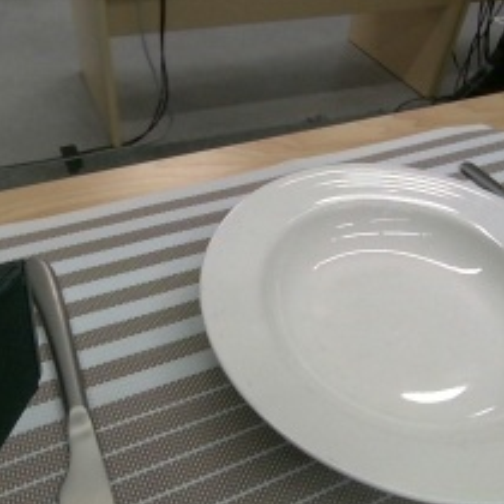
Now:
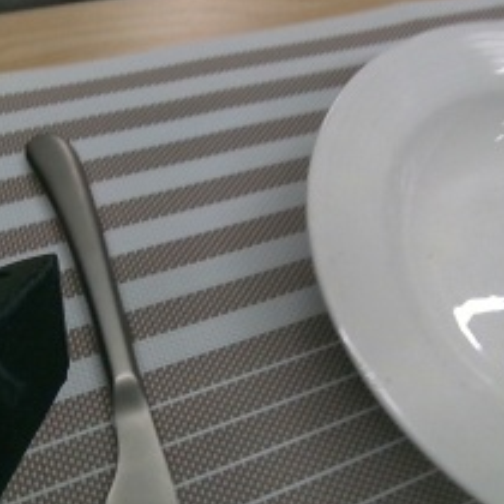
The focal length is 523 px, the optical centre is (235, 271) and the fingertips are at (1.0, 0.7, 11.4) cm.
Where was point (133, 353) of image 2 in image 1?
[85, 395]
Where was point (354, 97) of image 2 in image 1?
[238, 214]
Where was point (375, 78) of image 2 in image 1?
[254, 202]
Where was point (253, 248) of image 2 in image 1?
[177, 323]
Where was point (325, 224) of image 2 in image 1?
[212, 292]
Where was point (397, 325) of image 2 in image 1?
[263, 354]
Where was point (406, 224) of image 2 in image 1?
[281, 296]
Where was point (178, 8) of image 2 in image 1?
[135, 176]
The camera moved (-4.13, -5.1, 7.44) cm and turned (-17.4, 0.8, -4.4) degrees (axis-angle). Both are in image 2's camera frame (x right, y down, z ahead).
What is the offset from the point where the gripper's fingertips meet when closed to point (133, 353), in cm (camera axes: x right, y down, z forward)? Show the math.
In image 1: (85, 395)
Lens distortion: small
With the camera's turn undone = (85, 395) rotated by (17.4, -0.8, 4.4) degrees = (77, 222)
Disparity in y = 222 - 353 = -131 px
Pixels from centre = 222 - 271 = -49 px
Depth = (focal length × move down - pixels from centre × move ahead) / disparity = (523 × (-5.1) - (-49) × 7.44) / (-131) = (-2667.3 - (-364.56)) / (-131) = -2302.74 / (-131) = 17.6 cm
Right of the camera = (x - centre x) × depth / focal length = (133 - 235) × 17.6 / 523 = -3.4 cm
Down from the camera = (y - centre y) × depth / focal length = (353 - 271) × 17.6 / 523 = 2.8 cm
Offset = (right, down, depth) - fingertips = (-3.4, 2.8, 17.6) - (1.0, 0.7, 11.4) = (-4.4, 2.1, 6.2) cm
Is that point where the fingertips would close? no
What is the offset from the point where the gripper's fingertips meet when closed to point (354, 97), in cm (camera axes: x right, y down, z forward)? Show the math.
In image 1: (238, 214)
Lens distortion: small
With the camera's turn undone = (238, 214) rotated by (17.4, -0.8, 4.4) degrees = (242, 43)
Disparity in x = 242 - 354 = -112 px
Pixels from centre = 242 - 235 = 7 px
Depth = (focal length × move right - pixels from centre × move ahead) / disparity = (523 × (-4.13) - 7 × 7.44) / (-112) = (-2159.99 - 52.08) / (-112) = -2212.07 / (-112) = 19.8 cm
Right of the camera = (x - centre x) × depth / focal length = (354 - 235) × 19.8 / 523 = 4.5 cm
Down from the camera = (y - centre y) × depth / focal length = (97 - 271) × 19.8 / 523 = -6.6 cm
Offset = (right, down, depth) - fingertips = (4.5, -6.6, 19.8) - (1.0, 0.7, 11.4) = (3.5, -7.3, 8.4) cm
Is that point where the fingertips would close? no
